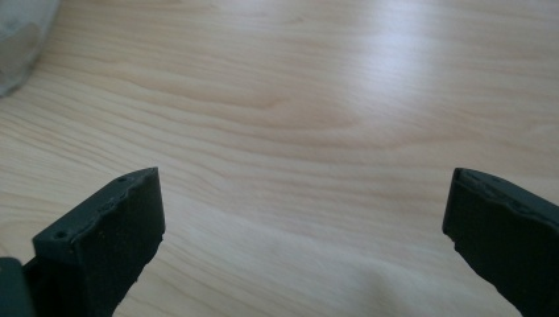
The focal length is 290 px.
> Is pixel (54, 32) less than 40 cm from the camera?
Yep.
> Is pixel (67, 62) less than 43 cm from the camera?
Yep.
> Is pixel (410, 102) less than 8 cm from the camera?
Nope.
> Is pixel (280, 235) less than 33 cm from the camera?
Yep.
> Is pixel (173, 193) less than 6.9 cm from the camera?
Nope.
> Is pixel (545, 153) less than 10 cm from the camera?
Nope.
